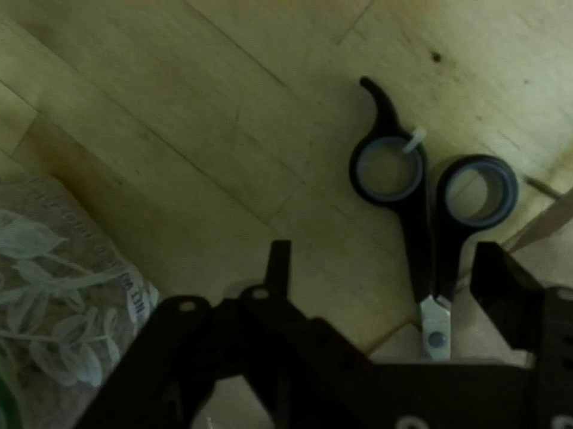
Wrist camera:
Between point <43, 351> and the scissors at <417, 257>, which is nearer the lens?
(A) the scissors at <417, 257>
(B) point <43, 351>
B

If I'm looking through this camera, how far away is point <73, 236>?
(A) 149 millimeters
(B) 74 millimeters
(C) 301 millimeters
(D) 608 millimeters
A

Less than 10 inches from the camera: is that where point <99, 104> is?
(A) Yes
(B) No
A

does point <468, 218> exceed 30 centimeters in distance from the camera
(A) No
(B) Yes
A

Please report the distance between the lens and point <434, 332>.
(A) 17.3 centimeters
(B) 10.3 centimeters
A

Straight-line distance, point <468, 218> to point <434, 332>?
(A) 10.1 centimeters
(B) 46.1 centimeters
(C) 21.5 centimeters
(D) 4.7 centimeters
D

